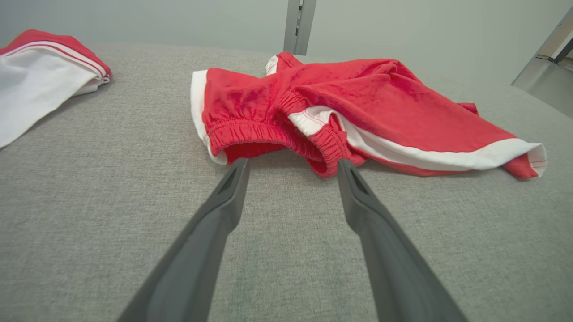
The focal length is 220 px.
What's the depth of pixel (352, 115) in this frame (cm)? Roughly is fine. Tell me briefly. It's 17 centimetres away.
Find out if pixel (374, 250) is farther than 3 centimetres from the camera yep
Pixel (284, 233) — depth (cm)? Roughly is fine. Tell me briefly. It's about 15 centimetres away.
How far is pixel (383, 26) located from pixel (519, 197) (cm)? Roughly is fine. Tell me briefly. About 64 centimetres, straight-line.
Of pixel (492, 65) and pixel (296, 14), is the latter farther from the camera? nope
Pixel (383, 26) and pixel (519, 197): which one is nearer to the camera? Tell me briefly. Pixel (519, 197) is closer.
